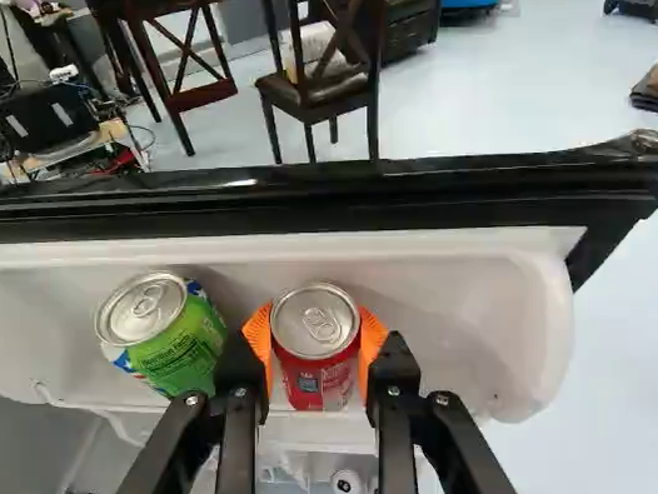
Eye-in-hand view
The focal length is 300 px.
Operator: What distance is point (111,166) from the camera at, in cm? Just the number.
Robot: 139
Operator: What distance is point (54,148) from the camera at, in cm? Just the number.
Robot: 122
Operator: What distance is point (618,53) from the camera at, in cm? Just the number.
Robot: 246
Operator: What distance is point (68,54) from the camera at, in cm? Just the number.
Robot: 204
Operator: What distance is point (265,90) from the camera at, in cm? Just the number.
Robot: 142
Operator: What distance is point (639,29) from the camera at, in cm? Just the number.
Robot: 290
